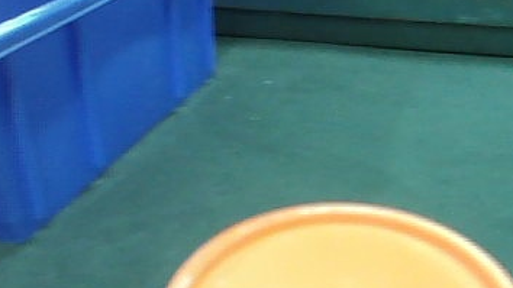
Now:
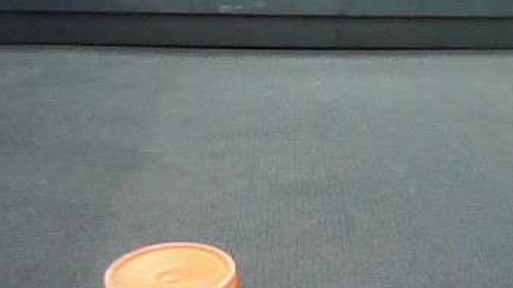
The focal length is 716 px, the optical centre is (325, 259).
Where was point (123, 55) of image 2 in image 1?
[368, 59]
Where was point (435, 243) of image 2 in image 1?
out of view
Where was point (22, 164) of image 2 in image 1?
[293, 175]
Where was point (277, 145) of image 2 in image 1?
[498, 175]
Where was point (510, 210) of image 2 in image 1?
out of view
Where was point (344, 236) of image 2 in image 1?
out of view
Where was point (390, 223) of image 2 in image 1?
out of view
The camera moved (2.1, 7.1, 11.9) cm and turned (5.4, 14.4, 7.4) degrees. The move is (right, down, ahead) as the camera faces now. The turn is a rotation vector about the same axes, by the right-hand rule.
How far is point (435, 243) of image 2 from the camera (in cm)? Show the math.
Match in image 1: out of view, so can't triangulate
Estimated depth ≈ 44.8 cm
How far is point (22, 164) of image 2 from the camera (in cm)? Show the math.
Match in image 1: (293, 175)
Lens distortion: small
Without the rotation = (293, 175) rotated by (-5.4, -14.4, -7.4) degrees = (101, 258)
Shift in y = 258 - 164 = 94 px
Pixels from centre = 258 - 259 = -1 px
Depth = (focal length * move down - pixels from centre * move ahead) / shift = (716 * 7.1 - (-1) * 11.9) / 94 = (5083.6 - (-11.9)) / 94 = 5095.5 / 94 = 54.2 cm
